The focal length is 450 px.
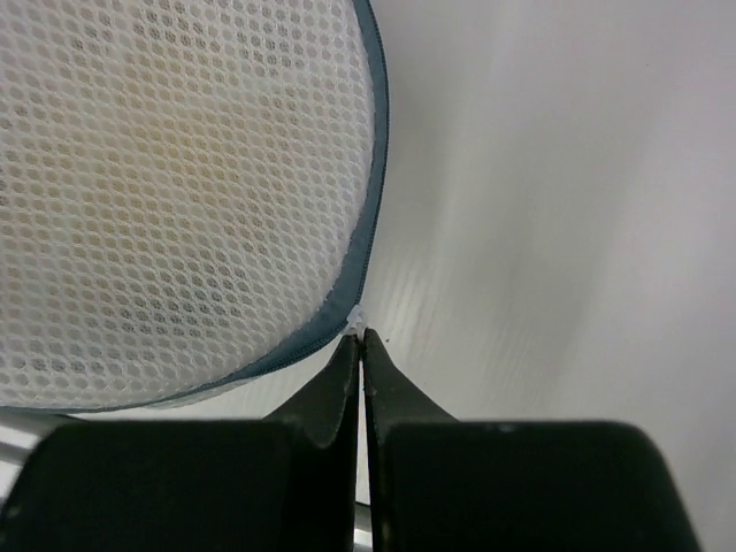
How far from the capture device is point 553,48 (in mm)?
237

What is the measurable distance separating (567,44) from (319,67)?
15.4 centimetres

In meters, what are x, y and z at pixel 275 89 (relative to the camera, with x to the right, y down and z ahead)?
(-0.034, -0.066, 0.155)

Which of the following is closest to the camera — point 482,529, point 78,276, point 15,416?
point 482,529

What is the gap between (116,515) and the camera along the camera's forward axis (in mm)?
31

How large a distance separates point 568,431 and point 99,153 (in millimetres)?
161

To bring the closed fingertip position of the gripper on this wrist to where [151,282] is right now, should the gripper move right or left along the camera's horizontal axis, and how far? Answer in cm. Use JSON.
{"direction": "left", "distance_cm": 7.2}

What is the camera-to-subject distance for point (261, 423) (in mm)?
36

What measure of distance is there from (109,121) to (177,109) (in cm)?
2.1

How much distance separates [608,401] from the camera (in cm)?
25.7

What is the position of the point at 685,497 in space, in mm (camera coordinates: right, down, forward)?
(183, 127, 266)

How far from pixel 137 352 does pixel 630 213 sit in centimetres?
24.7

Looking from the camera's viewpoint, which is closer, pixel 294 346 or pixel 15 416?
pixel 294 346

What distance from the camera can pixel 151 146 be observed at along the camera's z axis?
150 millimetres

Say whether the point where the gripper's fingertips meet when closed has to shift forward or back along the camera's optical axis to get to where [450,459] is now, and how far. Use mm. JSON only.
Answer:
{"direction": "back", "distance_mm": 115}

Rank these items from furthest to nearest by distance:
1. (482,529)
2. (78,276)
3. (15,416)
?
(15,416)
(78,276)
(482,529)

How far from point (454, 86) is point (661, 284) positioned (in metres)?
0.16

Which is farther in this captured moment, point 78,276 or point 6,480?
point 6,480

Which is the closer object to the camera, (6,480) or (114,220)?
(114,220)

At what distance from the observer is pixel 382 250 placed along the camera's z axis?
0.793 feet

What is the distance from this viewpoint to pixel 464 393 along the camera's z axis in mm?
252

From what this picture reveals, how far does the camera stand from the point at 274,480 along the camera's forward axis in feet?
0.11

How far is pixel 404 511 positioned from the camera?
1.31 inches

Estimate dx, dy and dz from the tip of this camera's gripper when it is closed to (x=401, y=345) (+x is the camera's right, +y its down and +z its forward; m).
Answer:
(0.018, 0.015, 0.098)

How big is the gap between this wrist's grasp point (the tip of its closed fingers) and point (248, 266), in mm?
50

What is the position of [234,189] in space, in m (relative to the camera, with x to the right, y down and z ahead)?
(-0.048, -0.032, 0.157)

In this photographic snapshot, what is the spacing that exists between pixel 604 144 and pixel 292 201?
7.07 inches
